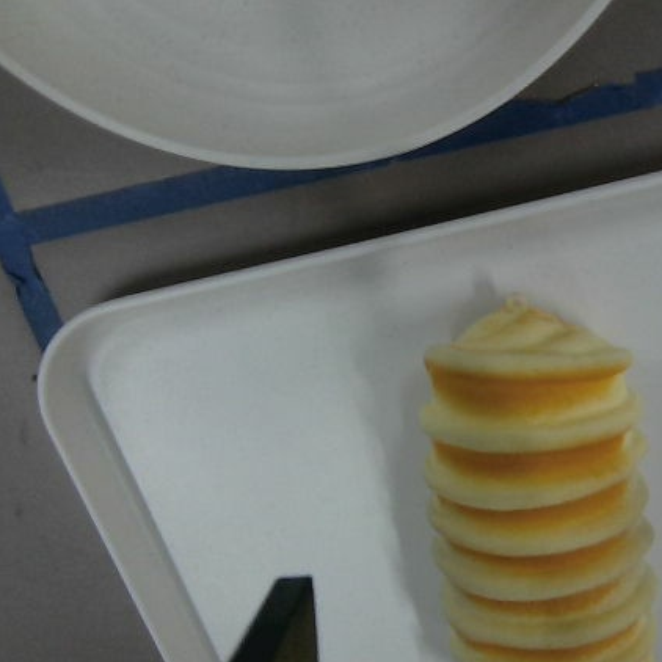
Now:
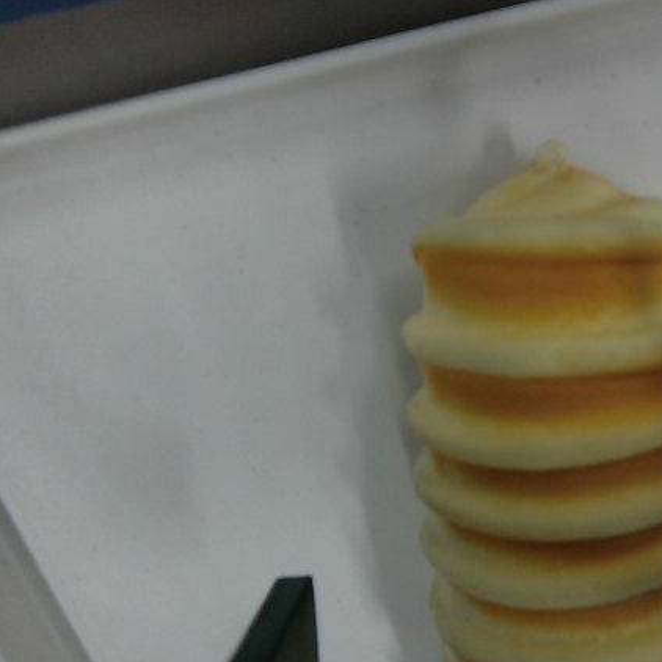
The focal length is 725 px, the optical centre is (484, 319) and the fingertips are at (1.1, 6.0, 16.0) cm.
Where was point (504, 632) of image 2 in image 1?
[486, 616]
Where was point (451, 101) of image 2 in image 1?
[452, 261]
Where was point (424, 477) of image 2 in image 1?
[433, 511]
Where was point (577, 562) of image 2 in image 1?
[532, 570]
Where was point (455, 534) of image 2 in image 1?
[453, 549]
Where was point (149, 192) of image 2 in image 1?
[256, 317]
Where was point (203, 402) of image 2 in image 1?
[286, 451]
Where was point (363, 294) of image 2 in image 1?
[393, 383]
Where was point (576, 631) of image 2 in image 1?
[533, 616]
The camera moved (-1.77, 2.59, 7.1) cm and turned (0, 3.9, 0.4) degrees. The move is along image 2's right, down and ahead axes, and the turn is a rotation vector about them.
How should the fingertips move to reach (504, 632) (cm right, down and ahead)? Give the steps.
Same point in image 1: (486, 616)
Lens distortion: small
Without the rotation = (486, 616) rotated by (0, -3.9, -0.4) degrees = (439, 617)
Parallax in x = 439 - 504 = -65 px
Pixels from centre = 439 - 484 = -45 px
Depth = (focal length × move right - pixels from centre × move ahead) / parallax = (725 × (-1.77) - (-45) × 7.1) / (-65) = (-1283.25 - (-319.5)) / (-65) = -963.75 / (-65) = 14.8 cm
Right of the camera = (x - centre x) × depth / focal length = (504 - 484) × 14.8 / 725 = 0.4 cm
Down from the camera = (y - centre y) × depth / focal length = (632 - 319) × 14.8 / 725 = 6.4 cm
From the fingertips = (right, down, depth) - fingertips = (0.4, 6.4, 14.8) - (1.1, 6.0, 16.0) = (-0.7, 0.4, -1.2) cm
Between the fingers? yes
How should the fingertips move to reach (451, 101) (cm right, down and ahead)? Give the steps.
Same point in image 1: (452, 261)
Lens distortion: small
Without the rotation = (452, 261) rotated by (0, -3.9, -0.4) degrees = (402, 261)
Parallax in y = 261 - 101 = 160 px
Pixels from centre = 261 - 319 = -58 px
Depth = (focal length × move down - pixels from centre × move ahead) / parallax = (725 × 2.59 - (-58) × 7.1) / 160 = (1877.75 - (-411.8)) / 160 = 2289.55 / 160 = 14.3 cm
Right of the camera = (x - centre x) × depth / focal length = (451 - 484) × 14.3 / 725 = -0.7 cm
Down from the camera = (y - centre y) × depth / focal length = (101 - 319) × 14.3 / 725 = -4.3 cm
From the fingertips = (right, down, depth) - fingertips = (-0.7, -4.3, 14.3) - (1.1, 6.0, 16.0) = (-1.8, -10.3, -1.7) cm
Between the fingers? no
